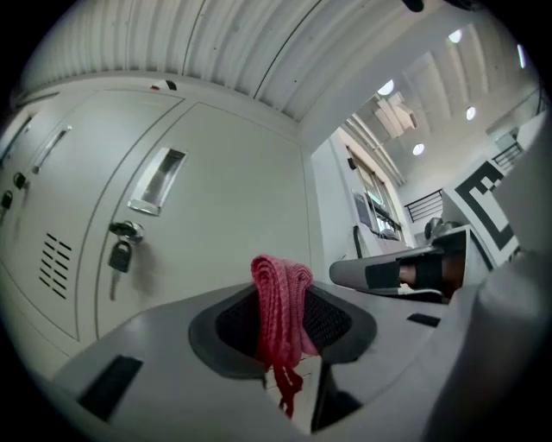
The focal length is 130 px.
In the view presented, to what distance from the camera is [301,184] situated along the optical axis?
0.805ft

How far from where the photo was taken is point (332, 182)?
125.1cm

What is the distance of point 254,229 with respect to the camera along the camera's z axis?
16.5 cm

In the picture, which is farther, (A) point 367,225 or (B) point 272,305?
(A) point 367,225

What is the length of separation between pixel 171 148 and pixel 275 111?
125.2cm

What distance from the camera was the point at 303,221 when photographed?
21.2cm

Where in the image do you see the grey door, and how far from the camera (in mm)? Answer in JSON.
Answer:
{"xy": [225, 216], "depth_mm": 152}

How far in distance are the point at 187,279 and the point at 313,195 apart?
24.1 cm

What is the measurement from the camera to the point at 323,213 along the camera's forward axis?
3.180 feet

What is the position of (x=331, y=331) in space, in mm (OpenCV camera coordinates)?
(32, 68, 61)

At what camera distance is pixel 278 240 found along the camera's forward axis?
0.176 metres

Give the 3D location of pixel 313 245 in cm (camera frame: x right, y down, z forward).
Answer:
(5.7, 4.3, 20.5)

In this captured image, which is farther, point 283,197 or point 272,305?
point 283,197

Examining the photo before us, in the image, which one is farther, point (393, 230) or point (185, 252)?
point (393, 230)

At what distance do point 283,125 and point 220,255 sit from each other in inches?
49.68

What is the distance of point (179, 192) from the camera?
0.132 meters

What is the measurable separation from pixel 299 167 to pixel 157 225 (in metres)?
0.262

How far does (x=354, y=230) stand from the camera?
72.0 centimetres

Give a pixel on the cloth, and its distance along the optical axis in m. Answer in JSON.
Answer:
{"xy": [280, 310], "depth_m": 0.077}
